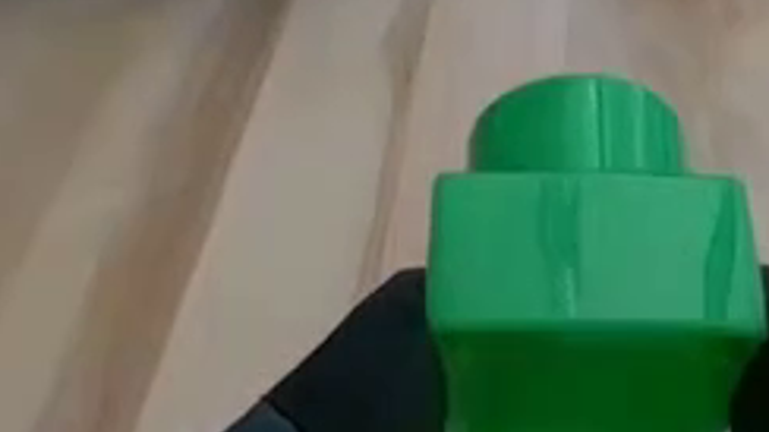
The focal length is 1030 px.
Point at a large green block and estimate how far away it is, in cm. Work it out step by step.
Pixel: (590, 260)
Edge pixels: (436, 331), (764, 331)
Span in pixels = 764 - 436 = 328 px
Physical span ≈ 2.8 cm
Distance from the camera = focal length × physical span / span in pixels = 1030 × 2.8 / 328 = 8.8 cm
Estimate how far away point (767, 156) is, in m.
0.289
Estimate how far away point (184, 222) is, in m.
0.271
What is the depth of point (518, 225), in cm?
9.4
